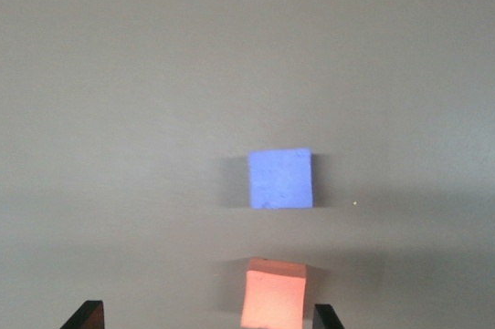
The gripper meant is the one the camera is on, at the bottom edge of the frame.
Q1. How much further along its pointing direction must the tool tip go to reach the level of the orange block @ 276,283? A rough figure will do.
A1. 8 in.

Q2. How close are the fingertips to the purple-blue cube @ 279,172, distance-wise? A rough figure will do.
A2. 8 in.

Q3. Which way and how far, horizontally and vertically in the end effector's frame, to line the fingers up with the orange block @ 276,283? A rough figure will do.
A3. Right 2 in, then down 2 in.

